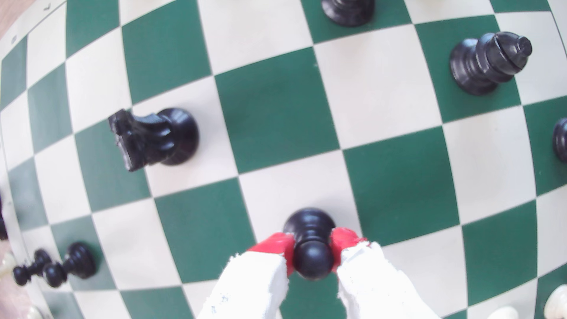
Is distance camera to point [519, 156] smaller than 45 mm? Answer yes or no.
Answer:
No
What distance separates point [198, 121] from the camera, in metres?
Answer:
0.125
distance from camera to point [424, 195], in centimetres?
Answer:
11.9
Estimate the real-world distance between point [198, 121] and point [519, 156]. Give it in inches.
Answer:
4.7
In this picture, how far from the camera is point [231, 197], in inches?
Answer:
5.0
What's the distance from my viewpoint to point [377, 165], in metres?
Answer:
0.120
